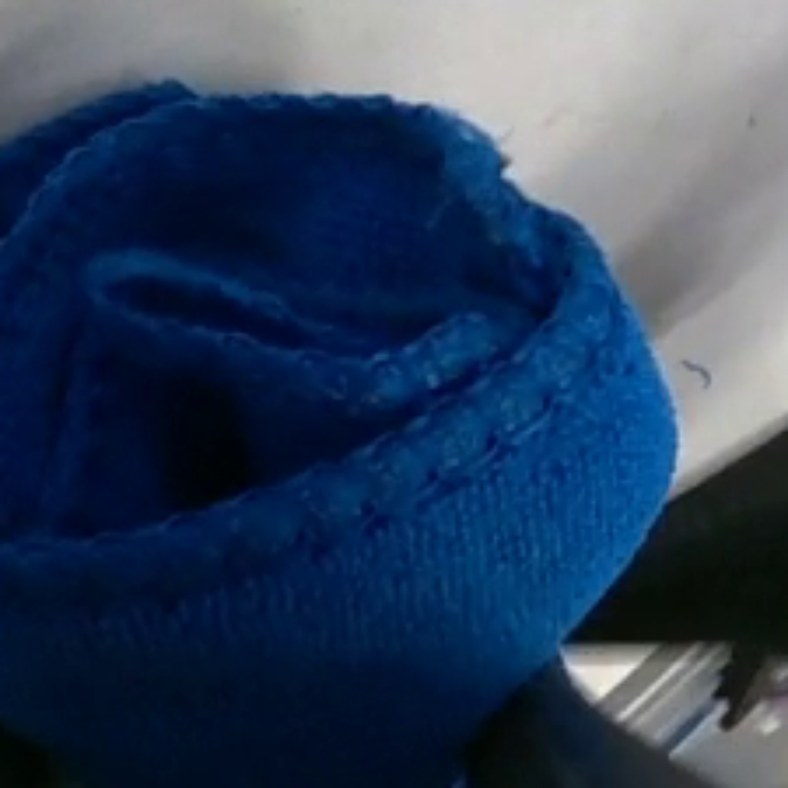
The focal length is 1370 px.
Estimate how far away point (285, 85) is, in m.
0.13
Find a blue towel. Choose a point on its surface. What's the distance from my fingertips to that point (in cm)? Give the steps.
Where the fingertips would meet: at (279, 612), depth ≈ 14.8 cm
Blue towel: at (229, 429), depth ≈ 10.1 cm
Ahead = object depth − fingertip depth = 10.1 − 14.8 = -4.7 cm
Right of the fingertips ≈ -0.1 cm
Down from the fingertips ≈ -2.1 cm
Distance = √(ahead² + right² + down²) = √((-4.7)² + (-0.1)² + (-2.1)²) = 5.1 cm
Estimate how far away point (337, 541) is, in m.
0.09
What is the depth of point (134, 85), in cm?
11.9
